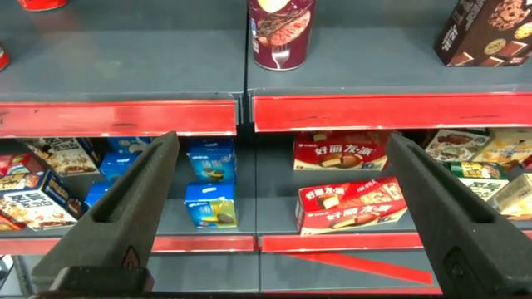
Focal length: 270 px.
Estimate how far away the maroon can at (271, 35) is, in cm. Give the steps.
Physical size ≈ 6.3 cm
Edges: (251, 35), (309, 35)
Apparent size = 309 − 251 = 58 px
Distance from the camera = focal length × physical size ÷ apparent size = 270 × 6.3 ÷ 58 = 29.3 cm
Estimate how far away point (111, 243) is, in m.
0.07
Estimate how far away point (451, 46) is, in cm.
30.1
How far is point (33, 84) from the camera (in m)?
0.31
